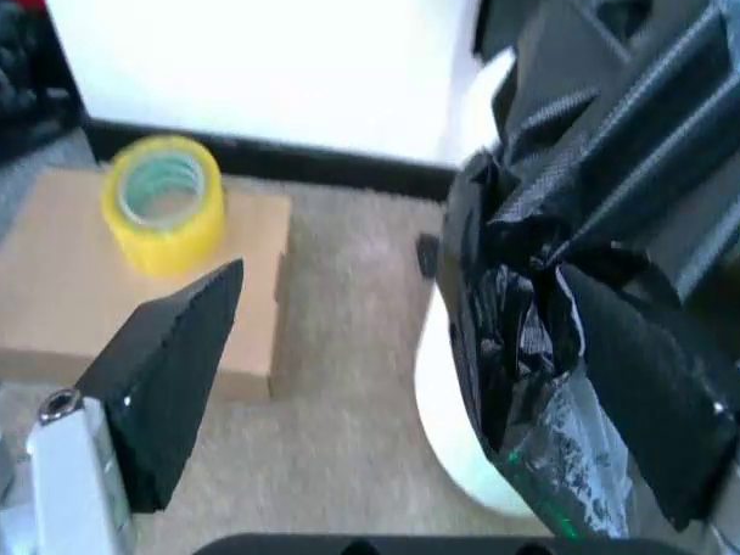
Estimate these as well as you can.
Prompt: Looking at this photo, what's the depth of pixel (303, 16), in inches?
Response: about 17.5 inches

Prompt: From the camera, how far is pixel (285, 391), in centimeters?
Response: about 44.8 centimeters

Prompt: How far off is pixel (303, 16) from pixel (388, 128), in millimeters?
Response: about 156 millimeters

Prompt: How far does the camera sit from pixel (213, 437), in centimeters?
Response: about 40.8 centimeters

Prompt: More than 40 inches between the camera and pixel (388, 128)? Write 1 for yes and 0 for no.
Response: 0

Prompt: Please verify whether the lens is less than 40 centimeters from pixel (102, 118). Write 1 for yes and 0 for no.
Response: 0

